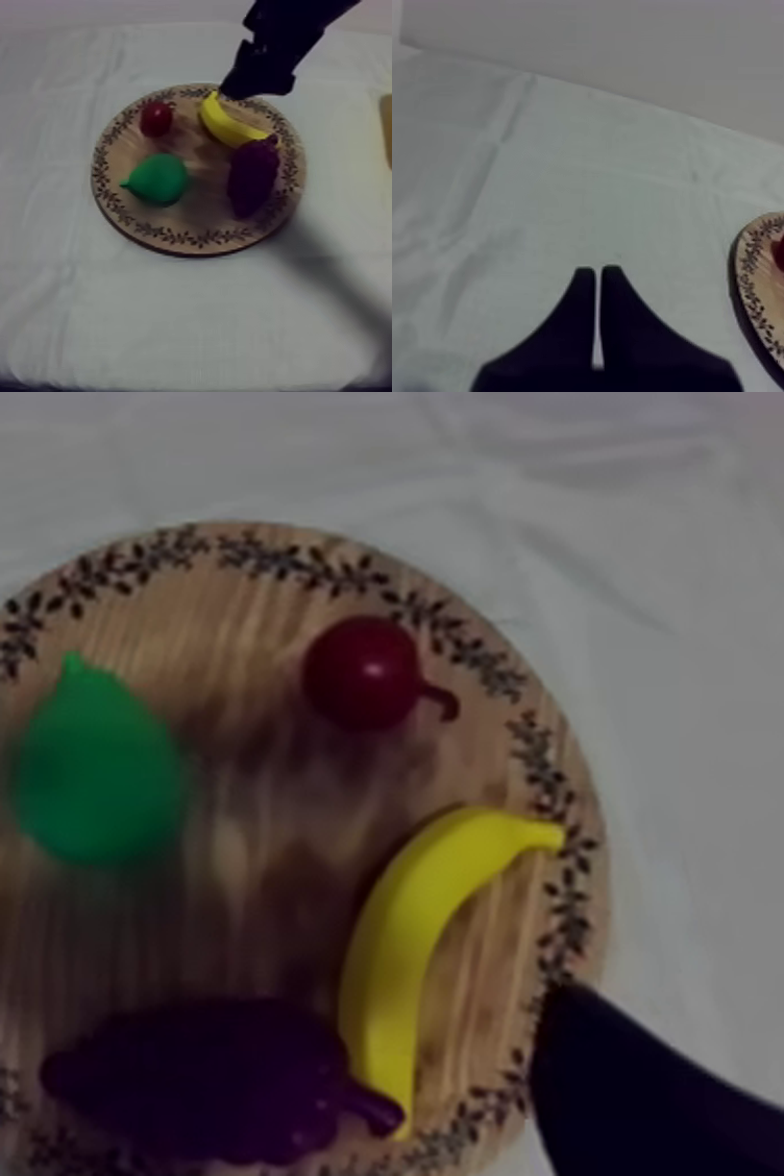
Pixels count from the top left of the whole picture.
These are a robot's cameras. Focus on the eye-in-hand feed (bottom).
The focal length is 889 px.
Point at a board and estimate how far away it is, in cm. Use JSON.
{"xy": [258, 858], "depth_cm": 35.2}
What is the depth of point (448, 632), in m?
0.38
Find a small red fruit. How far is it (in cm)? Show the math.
Position in the image: (365, 668)
Opposite edges: (302, 689), (419, 663)
Span in the image = sqrt((419 - 302)**2 + (689 - 663)**2) = 120 px
Physical span ~ 4.9 cm
Distance = focal length * physical span / span in the image = 889 * 4.9 / 120 = 36.3 cm
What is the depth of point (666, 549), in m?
0.41
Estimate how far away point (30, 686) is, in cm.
34.2
